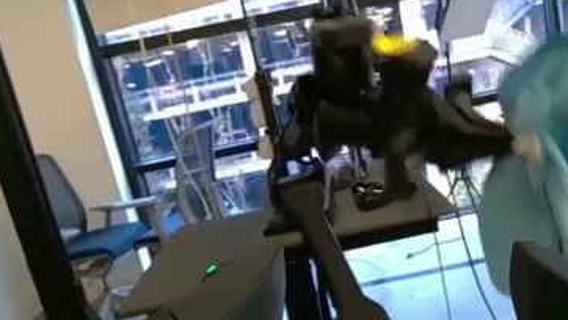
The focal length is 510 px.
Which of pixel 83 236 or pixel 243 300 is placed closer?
pixel 243 300

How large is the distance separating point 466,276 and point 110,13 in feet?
9.704

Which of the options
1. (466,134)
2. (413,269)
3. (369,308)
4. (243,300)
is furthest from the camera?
(413,269)

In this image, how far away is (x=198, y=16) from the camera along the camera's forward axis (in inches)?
144.38

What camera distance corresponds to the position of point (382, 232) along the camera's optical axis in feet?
3.634

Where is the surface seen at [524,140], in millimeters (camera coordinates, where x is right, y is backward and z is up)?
(206, -411, 17)

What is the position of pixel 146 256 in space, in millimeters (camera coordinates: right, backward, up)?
(-852, -3353, -614)

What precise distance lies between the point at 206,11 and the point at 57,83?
1.089m

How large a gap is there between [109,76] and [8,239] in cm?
125.9

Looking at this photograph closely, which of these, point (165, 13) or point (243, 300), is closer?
point (243, 300)

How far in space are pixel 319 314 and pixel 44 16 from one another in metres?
3.216

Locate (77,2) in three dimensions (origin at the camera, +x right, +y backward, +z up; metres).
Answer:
(-1.387, -3.728, 1.075)

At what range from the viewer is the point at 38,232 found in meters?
0.645

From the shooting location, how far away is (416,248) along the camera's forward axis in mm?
3399

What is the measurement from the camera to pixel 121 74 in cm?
382.8

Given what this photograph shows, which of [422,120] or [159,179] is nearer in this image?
[422,120]

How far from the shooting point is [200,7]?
365.6 cm

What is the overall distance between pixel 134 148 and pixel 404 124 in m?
3.615

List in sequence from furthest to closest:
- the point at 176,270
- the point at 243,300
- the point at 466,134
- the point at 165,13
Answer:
1. the point at 165,13
2. the point at 176,270
3. the point at 466,134
4. the point at 243,300

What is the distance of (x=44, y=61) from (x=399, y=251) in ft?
8.735

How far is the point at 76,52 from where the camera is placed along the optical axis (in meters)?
3.628

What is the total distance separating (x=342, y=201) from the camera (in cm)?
130.8

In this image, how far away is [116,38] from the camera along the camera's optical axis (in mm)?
3757
